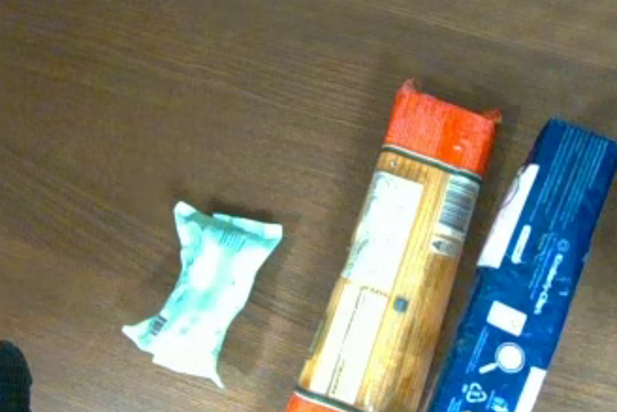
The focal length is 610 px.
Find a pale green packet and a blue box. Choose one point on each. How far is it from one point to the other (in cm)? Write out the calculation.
Pale green packet: at (226, 243), depth ~ 45.0 cm
Blue box: at (540, 236), depth ~ 39.0 cm
Difference in the image plane ~ 21.4 cm
Depth difference = 45.0 - 39.0 = 6.0 cm
Distance = sqrt(difference in the image plane**2 + depth difference**2) = sqrt(21.4**2 + 6.0**2) = 22.2 cm
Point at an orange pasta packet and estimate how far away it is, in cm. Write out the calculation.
Location: (356, 399)
Edge pixels: (339, 280), (440, 317)
Span in the image = sqrt((440 - 339)**2 + (317 - 280)**2) = 108 px
True span ~ 7.5 cm
Distance = focal length * true span / span in the image = 610 * 7.5 / 108 = 42.4 cm
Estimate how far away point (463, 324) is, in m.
0.384
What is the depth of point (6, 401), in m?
0.078
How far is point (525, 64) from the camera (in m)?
0.501
